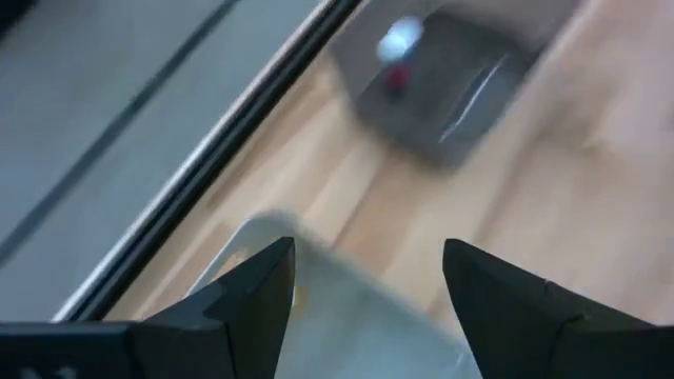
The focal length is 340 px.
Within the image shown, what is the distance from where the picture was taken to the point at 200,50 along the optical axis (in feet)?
5.22

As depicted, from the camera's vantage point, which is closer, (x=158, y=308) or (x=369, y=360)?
(x=369, y=360)

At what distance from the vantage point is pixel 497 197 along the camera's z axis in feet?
0.97

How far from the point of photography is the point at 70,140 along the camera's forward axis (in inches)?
59.37

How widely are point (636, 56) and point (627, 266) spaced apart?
0.20 m

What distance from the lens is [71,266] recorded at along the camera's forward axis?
128.4 cm

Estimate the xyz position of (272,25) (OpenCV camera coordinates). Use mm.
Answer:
(-314, -773, 1571)

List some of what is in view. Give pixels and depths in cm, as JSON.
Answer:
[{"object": "pale bin", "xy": [348, 326], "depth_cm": 27.7}]

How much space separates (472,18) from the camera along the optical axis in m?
0.36

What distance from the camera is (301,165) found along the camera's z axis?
0.33 meters

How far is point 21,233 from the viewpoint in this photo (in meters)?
1.37

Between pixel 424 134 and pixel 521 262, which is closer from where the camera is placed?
pixel 521 262

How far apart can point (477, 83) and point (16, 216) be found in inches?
72.05

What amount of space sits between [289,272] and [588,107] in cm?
34.0

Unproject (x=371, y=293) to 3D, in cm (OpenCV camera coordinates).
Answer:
(2.6, 8.3, 28.3)

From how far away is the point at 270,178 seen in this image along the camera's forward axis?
1.087 ft

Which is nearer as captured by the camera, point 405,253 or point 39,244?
point 405,253

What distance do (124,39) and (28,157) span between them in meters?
0.71
